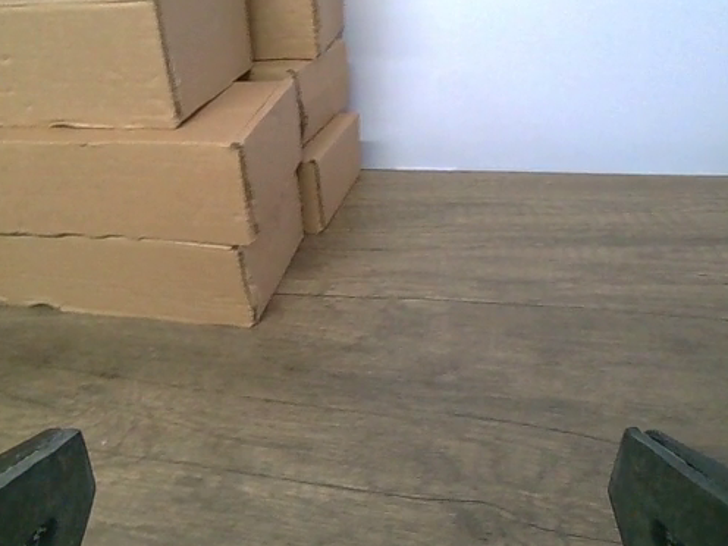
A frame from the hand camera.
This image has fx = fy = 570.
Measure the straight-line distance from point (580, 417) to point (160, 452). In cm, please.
About 18.3 centimeters apart.
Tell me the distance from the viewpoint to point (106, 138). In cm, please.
That's 27.0 centimeters.
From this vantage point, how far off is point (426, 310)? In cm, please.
Somewhere near 31.8 centimeters.
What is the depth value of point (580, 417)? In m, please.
Point (580, 417) sits about 0.253 meters away.
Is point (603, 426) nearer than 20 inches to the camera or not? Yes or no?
Yes.
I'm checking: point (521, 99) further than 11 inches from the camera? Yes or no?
Yes.
